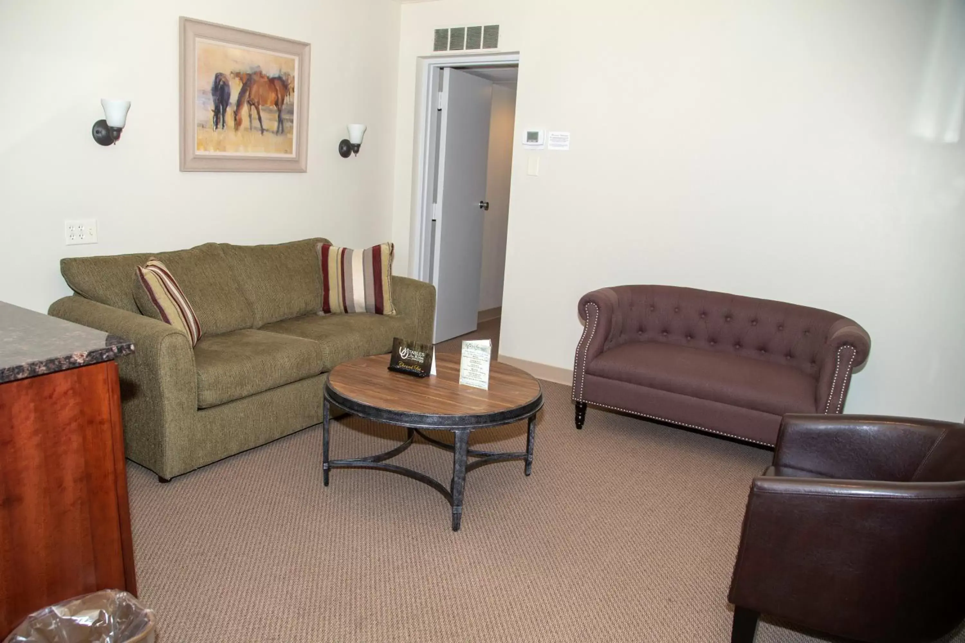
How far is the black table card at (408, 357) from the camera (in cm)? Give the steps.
Edge pixels: (390, 353), (433, 362)
Real size ≈ 18.8 cm
Size in pixels = √((433 - 390)² + (362 - 353)²) = 44 px
Focal length ≈ 720 px
Distance = focal length × real size / size in pixels = 720 × 18.8 / 44 = 307.6 cm
